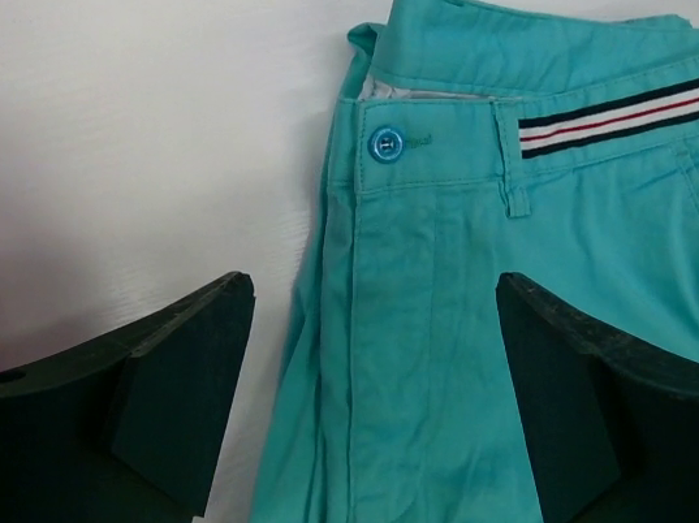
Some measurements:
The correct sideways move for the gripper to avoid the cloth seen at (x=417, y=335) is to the left.
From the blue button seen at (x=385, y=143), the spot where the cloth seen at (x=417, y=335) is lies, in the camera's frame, 1.3 cm right, 7.9 cm down and 0.4 cm forward.
